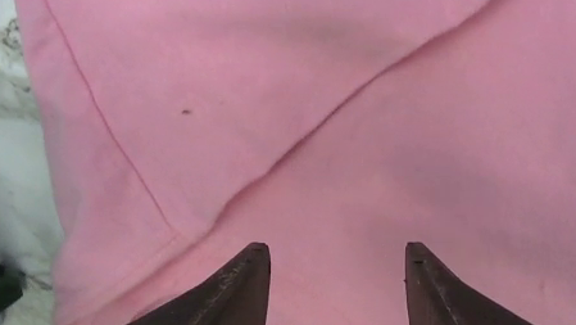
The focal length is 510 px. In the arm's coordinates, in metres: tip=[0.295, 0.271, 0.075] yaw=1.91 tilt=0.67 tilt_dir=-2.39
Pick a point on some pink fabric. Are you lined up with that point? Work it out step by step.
Pink fabric: at (567, 141)
Where the gripper would land, going straight down: (384, 203)
Offset right in the picture ~ 0.066 m
Offset up in the picture ~ 0.028 m
Picture right, in the arm's axes = (cos(yaw), sin(yaw)) = (cos(1.91), sin(1.91)) = (-0.333, 0.943)
Picture up, in the arm's axes = (-sin(yaw), cos(yaw)) = (-0.943, -0.333)
Move = offset right * picture right + offset up * picture up = 0.066 * (-0.333, 0.943) + 0.028 * (-0.943, -0.333) = (-0.048, 0.053) m
Goal = tip + move = (0.295, 0.271) + (-0.048, 0.053) = (0.247, 0.324) m
Distance to move = sqrt((-0.048)**2 + 0.053**2) = 0.072 m
Lined up (within 0.02 m)? 0.072 >= 0.02, so no
